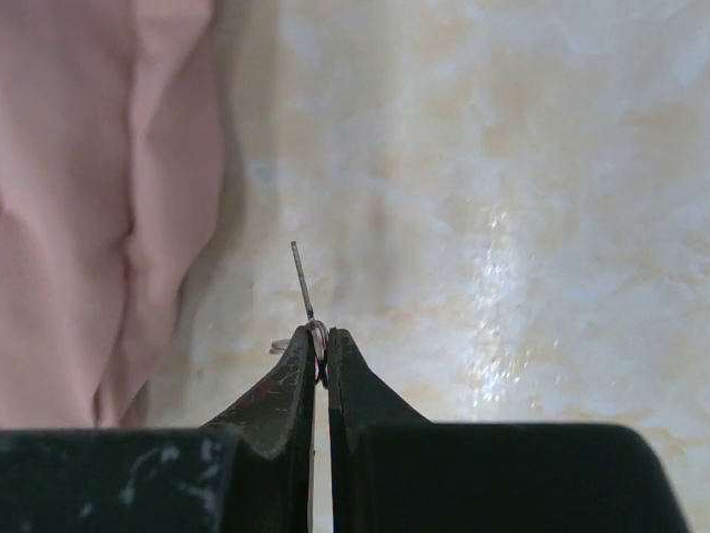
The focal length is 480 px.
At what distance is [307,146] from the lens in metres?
0.209

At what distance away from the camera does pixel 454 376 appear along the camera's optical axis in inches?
8.66

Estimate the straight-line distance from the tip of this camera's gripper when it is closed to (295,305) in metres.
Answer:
0.076

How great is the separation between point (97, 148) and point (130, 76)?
0.030 meters

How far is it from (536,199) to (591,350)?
71 mm

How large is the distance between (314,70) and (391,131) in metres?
0.041

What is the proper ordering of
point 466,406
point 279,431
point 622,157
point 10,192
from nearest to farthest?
point 279,431 → point 10,192 → point 622,157 → point 466,406

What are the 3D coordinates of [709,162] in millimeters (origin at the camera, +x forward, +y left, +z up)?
(194, -142, 41)

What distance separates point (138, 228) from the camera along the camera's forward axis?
179 millimetres

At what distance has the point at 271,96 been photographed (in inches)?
8.11

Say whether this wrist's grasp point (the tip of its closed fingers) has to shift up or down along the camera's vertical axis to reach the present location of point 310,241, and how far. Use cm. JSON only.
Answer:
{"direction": "up", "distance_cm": 3.3}

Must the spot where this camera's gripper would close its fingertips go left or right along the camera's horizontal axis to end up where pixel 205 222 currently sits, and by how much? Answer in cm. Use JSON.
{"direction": "left", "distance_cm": 5.1}

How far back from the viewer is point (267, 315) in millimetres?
224

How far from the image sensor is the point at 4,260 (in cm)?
18.5

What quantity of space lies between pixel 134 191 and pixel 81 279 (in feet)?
0.122

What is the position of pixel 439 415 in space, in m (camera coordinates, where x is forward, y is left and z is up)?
(0.224, -0.039, -0.069)

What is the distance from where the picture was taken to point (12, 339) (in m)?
0.181

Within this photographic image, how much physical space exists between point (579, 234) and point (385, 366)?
0.102 metres

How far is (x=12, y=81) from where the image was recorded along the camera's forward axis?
160 millimetres

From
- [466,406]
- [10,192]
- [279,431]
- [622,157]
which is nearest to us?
[279,431]

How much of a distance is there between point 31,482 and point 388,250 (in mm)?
188

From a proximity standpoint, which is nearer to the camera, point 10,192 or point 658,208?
point 10,192

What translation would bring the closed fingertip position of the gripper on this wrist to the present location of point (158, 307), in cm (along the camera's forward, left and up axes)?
(3.5, 6.8, 0.6)

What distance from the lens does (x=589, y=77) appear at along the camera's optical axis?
0.193 meters

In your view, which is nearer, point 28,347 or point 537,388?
point 28,347

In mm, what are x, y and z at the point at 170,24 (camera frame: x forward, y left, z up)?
(174, 68, 89)
